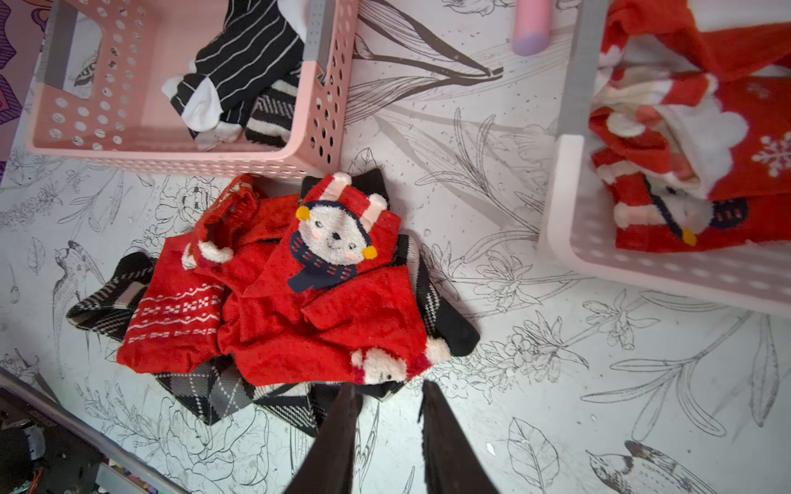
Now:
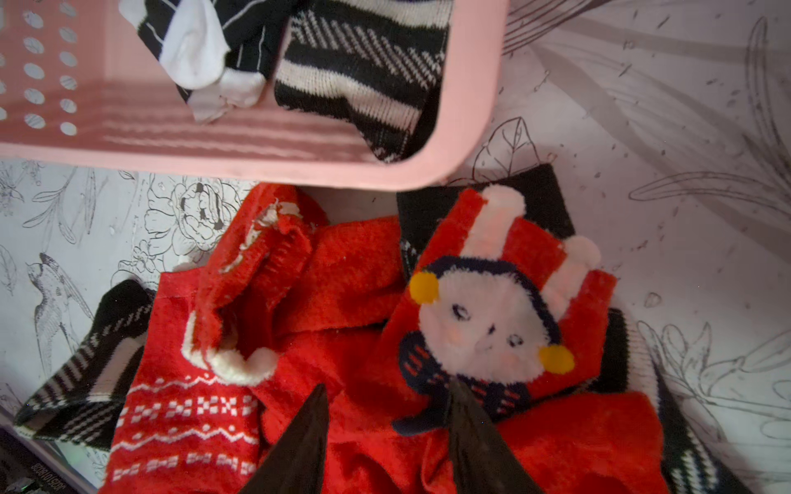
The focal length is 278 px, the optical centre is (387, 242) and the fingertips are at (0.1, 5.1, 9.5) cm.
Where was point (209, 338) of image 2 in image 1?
[200, 238]
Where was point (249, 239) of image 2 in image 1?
[224, 197]
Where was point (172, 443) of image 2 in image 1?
[166, 325]
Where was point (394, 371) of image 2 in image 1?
[288, 252]
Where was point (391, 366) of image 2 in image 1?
[286, 250]
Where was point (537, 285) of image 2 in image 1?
[357, 216]
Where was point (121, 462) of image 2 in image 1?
[134, 334]
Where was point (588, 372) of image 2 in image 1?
[385, 259]
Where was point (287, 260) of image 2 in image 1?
[243, 212]
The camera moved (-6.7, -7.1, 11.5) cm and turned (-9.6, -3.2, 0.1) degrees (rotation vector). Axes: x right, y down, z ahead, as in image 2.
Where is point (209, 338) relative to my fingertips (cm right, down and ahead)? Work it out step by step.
In image 1: (200, 238)
Lens distortion: small
With the camera's turn undone = (200, 238) rotated by (9.6, 3.2, -0.1) degrees = (219, 192)
Parallax in y = 192 - 338 = -146 px
Pixels from centre = 192 - 242 = -50 px
Depth = (focal length * move down - pixels from centre * move ahead) / parallax = (278 * (-7.1) - (-50) * 11.5) / (-146) = (-1973.8 - (-575)) / (-146) = -1398.8 / (-146) = 9.6 cm
Right of the camera ~ -6.2 cm
Down from the camera ~ 3.1 cm
From the fingertips = (right, down, depth) - fingertips = (-6.2, 3.1, 9.6) - (0.1, 5.1, 9.5) = (-6.3, -2.0, 0.1) cm
Would the fingertips close on that exact spot? no
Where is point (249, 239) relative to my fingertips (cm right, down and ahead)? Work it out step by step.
In image 1: (224, 197)
Lens distortion: small, but non-square pixels can throw off triangulation
Depth by eye ~ 11.1 cm
Right of the camera = (x - centre x) * depth / focal length = (249 - 387) * 11.1 / 278 = -5.5 cm
Down from the camera = (y - centre y) * depth / focal length = (239 - 242) * 11.1 / 278 = -0.1 cm
From the fingertips = (right, down, depth) - fingertips = (-5.5, -0.1, 11.1) - (0.1, 5.1, 9.5) = (-5.6, -5.2, 1.6) cm
Would the fingertips close on that exact spot? no
